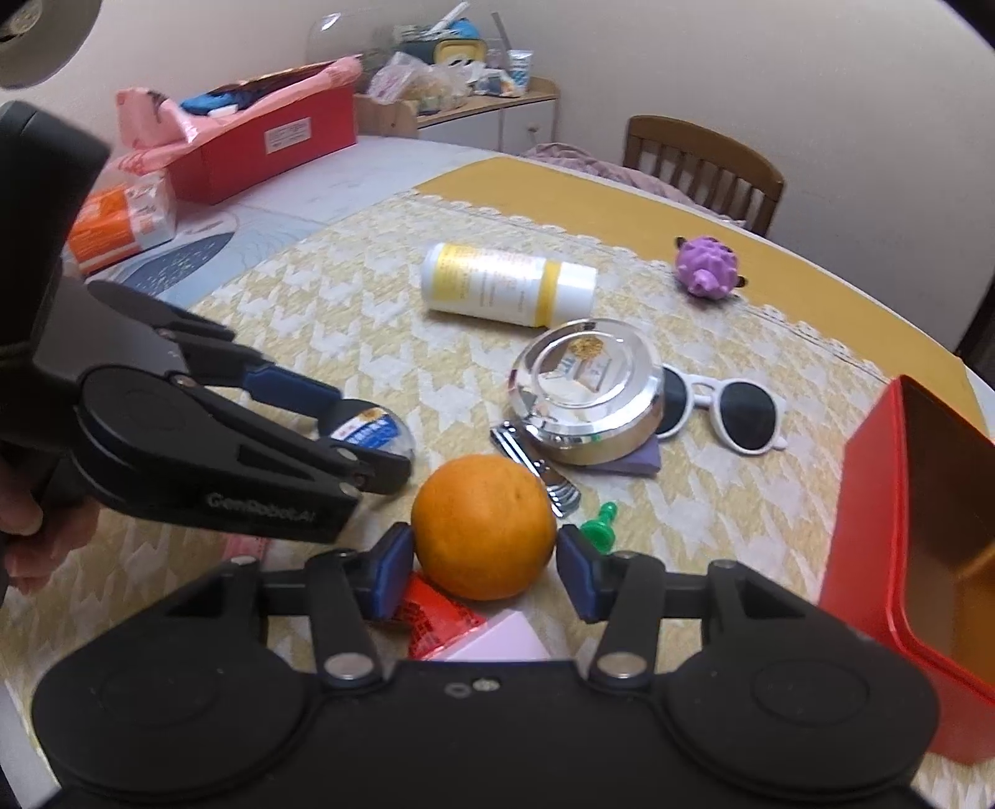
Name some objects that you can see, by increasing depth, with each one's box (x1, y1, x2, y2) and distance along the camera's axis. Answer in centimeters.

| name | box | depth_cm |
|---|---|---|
| red snack wrapper | [394, 573, 486, 660] | 14.8 |
| green push pin | [580, 502, 618, 554] | 18.5 |
| round silver tin | [508, 319, 664, 465] | 20.9 |
| white sunglasses | [655, 364, 787, 456] | 23.1 |
| white yellow bottle | [421, 243, 597, 327] | 26.6 |
| purple spiky toy | [674, 236, 746, 300] | 30.8 |
| red box | [168, 85, 357, 204] | 55.4 |
| wooden chair | [623, 116, 784, 236] | 86.4 |

